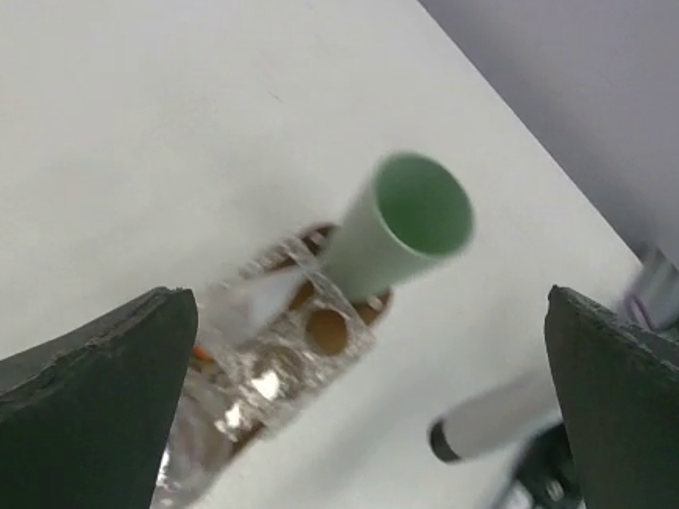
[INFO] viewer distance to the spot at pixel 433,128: 0.698m
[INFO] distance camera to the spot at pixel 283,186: 0.578m
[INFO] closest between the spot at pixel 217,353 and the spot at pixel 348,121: the spot at pixel 217,353
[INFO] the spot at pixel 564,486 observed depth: 0.561m
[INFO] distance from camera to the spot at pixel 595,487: 0.115m
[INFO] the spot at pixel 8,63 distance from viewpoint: 0.513m
